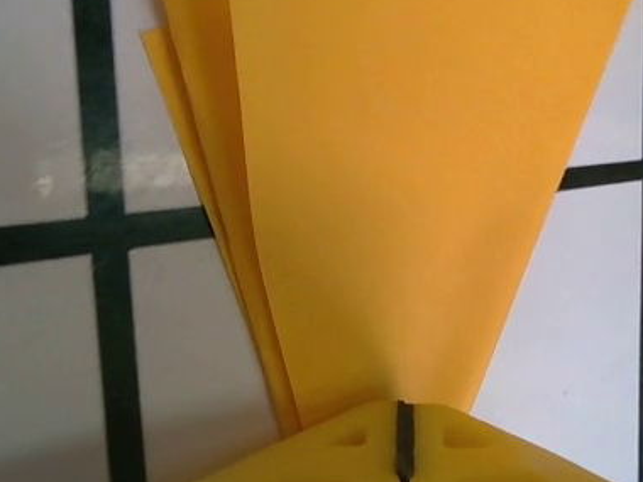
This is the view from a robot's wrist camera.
point 615,301 z distance from camera: 12.2 centimeters
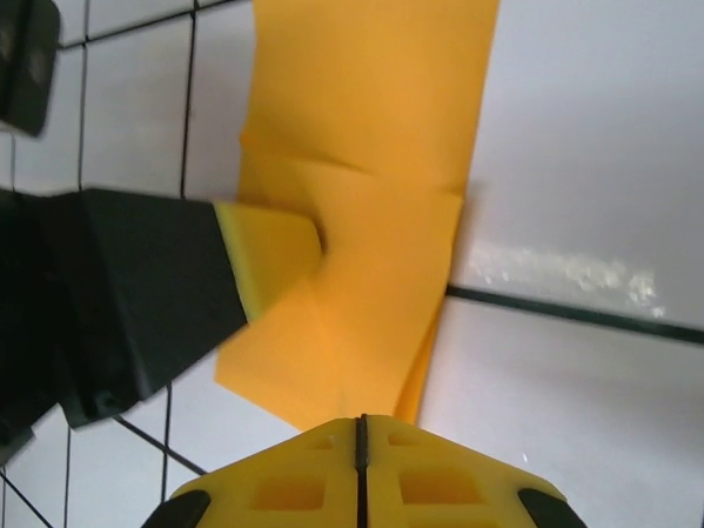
point 75,251 z distance from camera: 11.7 centimeters
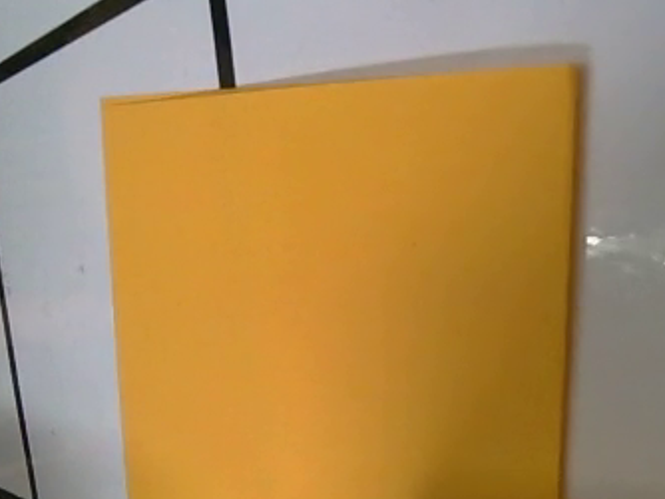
point 313,392 z distance from camera: 10.5 centimeters
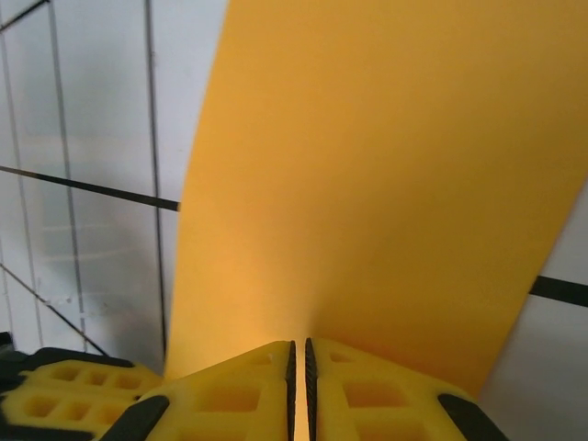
point 59,19 z distance from camera: 19.1 centimeters
